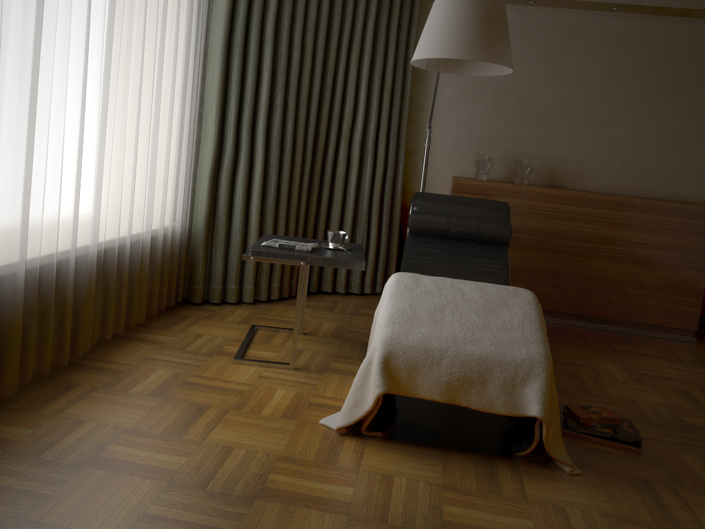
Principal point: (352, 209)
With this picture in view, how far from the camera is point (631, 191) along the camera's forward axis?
436 centimetres

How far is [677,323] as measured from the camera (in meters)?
3.96

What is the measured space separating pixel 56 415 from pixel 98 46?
54.1 inches

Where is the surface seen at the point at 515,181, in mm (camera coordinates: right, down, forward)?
(1118, -194, 4177)

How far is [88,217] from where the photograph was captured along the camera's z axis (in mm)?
2440

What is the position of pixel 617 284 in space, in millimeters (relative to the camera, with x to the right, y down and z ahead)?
(1740, 493, 3997)

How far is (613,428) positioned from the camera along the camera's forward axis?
2.36 metres

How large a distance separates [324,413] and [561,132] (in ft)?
9.70

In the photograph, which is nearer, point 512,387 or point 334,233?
point 512,387

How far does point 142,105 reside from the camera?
112 inches

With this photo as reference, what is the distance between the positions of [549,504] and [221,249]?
7.64 ft

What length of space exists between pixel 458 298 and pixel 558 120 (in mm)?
2510

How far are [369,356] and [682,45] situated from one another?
11.4ft

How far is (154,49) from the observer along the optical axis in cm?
281

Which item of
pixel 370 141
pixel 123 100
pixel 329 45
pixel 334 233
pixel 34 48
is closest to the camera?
pixel 34 48

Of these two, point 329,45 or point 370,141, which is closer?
point 329,45

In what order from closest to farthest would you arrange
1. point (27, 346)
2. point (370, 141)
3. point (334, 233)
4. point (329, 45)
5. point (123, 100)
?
1. point (27, 346)
2. point (123, 100)
3. point (334, 233)
4. point (329, 45)
5. point (370, 141)

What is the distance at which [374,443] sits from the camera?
82.9 inches

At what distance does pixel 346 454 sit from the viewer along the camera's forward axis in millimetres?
2013

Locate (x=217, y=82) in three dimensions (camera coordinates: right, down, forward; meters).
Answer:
(-0.76, -0.72, 3.43)

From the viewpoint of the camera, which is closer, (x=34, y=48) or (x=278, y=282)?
(x=34, y=48)

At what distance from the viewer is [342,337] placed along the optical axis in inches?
129

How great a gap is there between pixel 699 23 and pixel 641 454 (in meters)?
3.23
